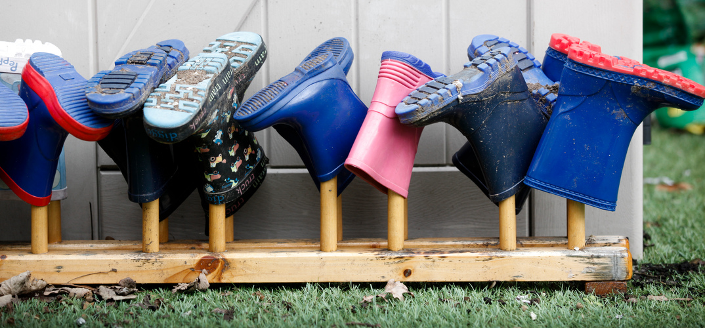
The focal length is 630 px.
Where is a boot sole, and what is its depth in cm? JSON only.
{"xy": [454, 88], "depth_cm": 76.4}
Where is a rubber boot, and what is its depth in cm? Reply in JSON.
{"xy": [214, 117], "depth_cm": 77.9}
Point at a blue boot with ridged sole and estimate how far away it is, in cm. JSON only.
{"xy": [312, 113], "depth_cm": 80.5}
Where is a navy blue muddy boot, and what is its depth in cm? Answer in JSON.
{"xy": [484, 117], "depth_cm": 78.8}
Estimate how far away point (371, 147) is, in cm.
78.9
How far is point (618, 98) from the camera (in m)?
0.77
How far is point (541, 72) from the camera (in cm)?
88.4
